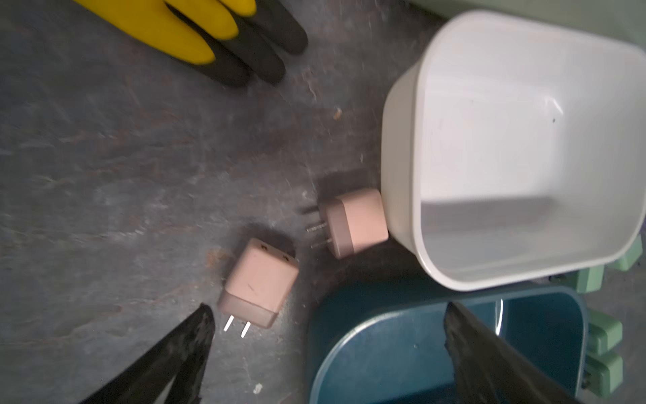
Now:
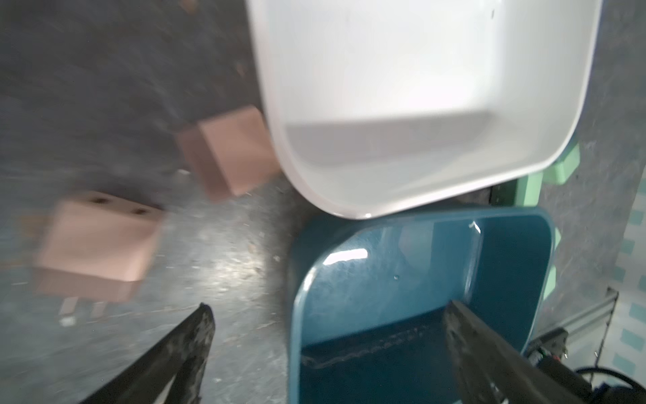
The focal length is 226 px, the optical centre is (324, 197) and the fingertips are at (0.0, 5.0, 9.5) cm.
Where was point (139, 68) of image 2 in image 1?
[299, 156]
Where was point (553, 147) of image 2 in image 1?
[619, 245]
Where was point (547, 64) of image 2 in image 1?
[609, 168]
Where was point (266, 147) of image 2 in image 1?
[382, 220]
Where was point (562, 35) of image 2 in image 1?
[623, 146]
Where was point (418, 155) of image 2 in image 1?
[486, 231]
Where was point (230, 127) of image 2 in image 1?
[360, 203]
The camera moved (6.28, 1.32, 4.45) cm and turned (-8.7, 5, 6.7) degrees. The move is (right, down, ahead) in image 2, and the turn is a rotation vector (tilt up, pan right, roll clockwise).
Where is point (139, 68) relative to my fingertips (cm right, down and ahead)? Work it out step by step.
In image 1: (299, 156)
Lens distortion: small
Without the rotation = (299, 156) rotated by (8.7, -5, -6.7) degrees = (270, 123)
Disparity in x = 270 - 139 = 131 px
Pixels from centre = 270 - 324 = -54 px
Depth = (focal length * move right - pixels from centre * move ahead) / disparity = (226 * 6.28 - (-54) * 4.45) / 131 = (1419.28 - (-240.3)) / 131 = 1659.58 / 131 = 12.7 cm
Right of the camera: about -10.5 cm
Down from the camera: about -6.8 cm
From the fingertips = (right, down, depth) - fingertips = (-10.5, -6.8, 12.7) - (0.0, 5.0, 9.5) = (-10.5, -11.8, 3.2) cm
Between the fingers? no
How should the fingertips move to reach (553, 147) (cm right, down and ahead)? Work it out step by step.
In image 1: (619, 245)
Lens distortion: small, but non-square pixels can throw off triangulation
Depth: about 18.6 cm
Right of the camera: about 18.9 cm
Down from the camera: about -3.8 cm
From the fingertips = (right, down, depth) - fingertips = (18.9, -3.8, 18.6) - (0.0, 5.0, 9.5) = (18.9, -8.8, 9.1) cm
Between the fingers? no
